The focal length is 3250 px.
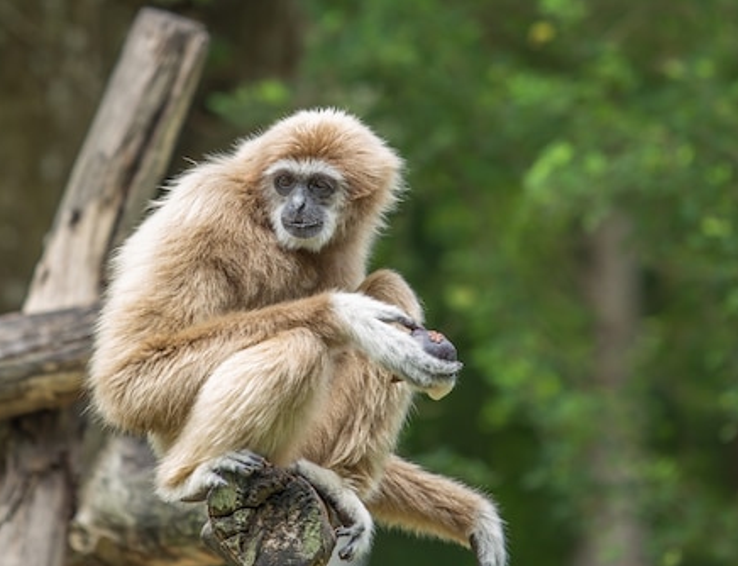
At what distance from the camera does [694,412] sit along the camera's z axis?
29.0 m

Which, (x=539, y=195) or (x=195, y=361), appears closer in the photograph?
(x=195, y=361)

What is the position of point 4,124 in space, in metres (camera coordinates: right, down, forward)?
(-2.33, -1.01, 20.79)

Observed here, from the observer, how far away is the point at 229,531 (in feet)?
34.6

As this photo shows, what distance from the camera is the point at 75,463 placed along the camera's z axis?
48.0 feet

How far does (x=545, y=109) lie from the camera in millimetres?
20724

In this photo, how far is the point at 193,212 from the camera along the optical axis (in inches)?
470

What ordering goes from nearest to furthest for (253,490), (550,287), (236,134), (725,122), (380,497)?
1. (253,490)
2. (380,497)
3. (725,122)
4. (236,134)
5. (550,287)

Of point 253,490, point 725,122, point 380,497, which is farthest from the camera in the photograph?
point 725,122

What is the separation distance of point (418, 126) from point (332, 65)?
72 centimetres

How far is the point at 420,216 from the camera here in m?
31.9

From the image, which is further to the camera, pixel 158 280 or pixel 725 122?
pixel 725 122

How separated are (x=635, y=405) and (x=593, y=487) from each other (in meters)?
1.72

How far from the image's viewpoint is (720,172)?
18565mm

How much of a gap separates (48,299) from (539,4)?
676 cm

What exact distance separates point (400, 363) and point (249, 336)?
714 mm

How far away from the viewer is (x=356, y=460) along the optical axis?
11.8 metres

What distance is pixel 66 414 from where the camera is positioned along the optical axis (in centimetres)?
1489

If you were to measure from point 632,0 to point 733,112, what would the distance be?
7.46 feet

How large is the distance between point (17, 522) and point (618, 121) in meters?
7.31

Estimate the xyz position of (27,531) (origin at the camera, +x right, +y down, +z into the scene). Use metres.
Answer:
(-1.48, 1.08, 14.11)

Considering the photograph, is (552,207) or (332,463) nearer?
(332,463)

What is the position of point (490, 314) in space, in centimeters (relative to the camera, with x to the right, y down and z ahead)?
(82, 21, 2197)
